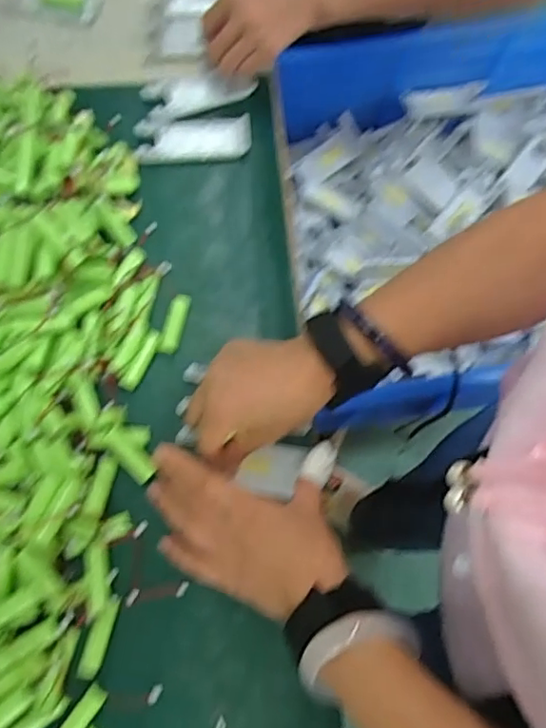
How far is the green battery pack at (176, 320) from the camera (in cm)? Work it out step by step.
Edges: (182, 294), (165, 354)
Physical size: about 5.4 cm
Size in the image = sqrt((182 - 165)^2 + (354 - 294)^2) = 62 px
Focal length: about 580 px
Distance from the camera = focal length * physical size / size in the image = 580 * 5.4 / 62 = 50.5 cm
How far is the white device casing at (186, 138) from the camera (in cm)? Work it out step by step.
Edges: (136, 149), (251, 136)
Physical size: about 11.4 cm
Size in the image = sqrt((251 - 136)^2 + (149 - 136)^2) = 116 px
Distance from the camera = focal length * physical size / size in the image = 580 * 11.4 / 116 = 57.0 cm
